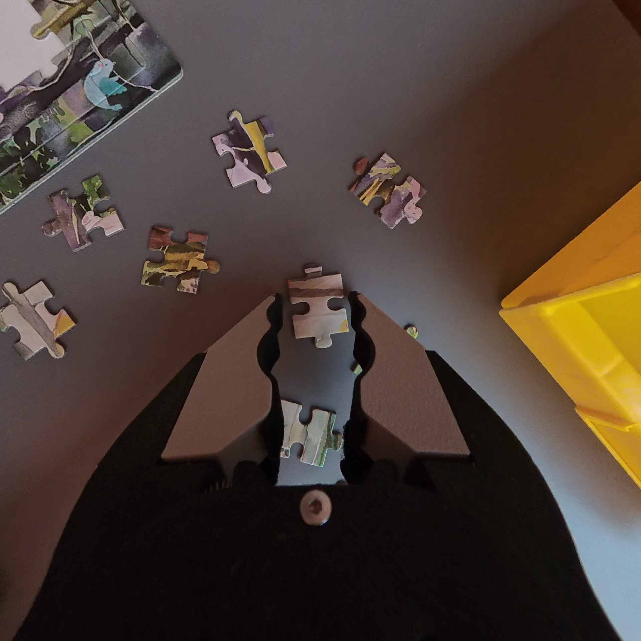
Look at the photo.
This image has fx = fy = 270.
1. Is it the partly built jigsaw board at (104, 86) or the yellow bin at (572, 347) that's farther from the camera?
The partly built jigsaw board
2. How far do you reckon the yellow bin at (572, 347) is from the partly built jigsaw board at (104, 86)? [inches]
10.7 in
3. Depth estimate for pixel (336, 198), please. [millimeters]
157 mm
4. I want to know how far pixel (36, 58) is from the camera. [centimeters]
15.3 cm
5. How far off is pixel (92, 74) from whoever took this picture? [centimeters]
15.3 cm
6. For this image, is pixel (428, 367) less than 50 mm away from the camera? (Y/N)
N
